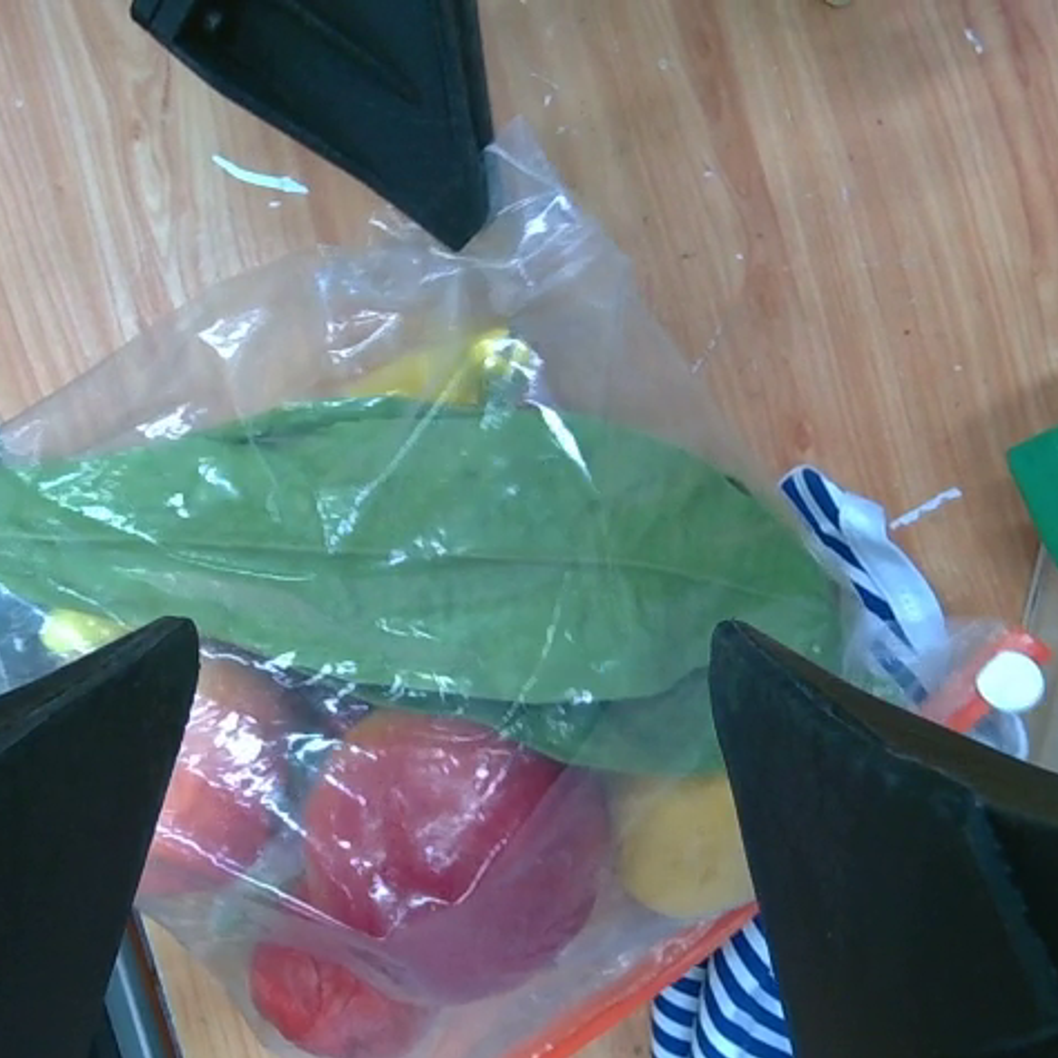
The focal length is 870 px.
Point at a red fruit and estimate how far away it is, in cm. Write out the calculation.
Pixel: (456, 847)
Edge pixels: (306, 799), (584, 922)
Apparent span = sqrt((584 - 306)^2 + (922 - 799)^2) = 304 px
Physical span ≈ 7.4 cm
Depth = focal length * physical span / apparent span = 870 * 7.4 / 304 = 21.2 cm
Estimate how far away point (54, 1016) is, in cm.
10.2
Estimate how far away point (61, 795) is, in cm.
10.3
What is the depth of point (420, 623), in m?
0.198
